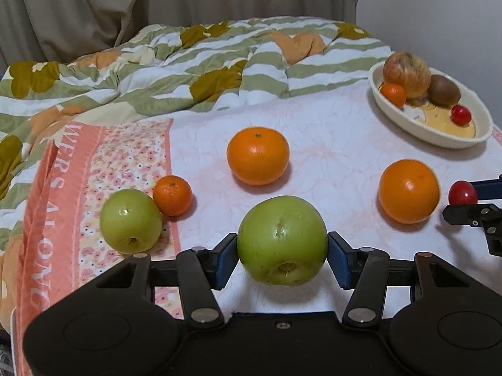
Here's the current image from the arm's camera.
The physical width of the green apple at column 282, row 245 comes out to forty-eight millimetres.
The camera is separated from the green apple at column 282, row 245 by one hundred twenty-six millimetres.
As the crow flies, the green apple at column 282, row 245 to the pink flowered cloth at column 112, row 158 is two hundred sixty-one millimetres.
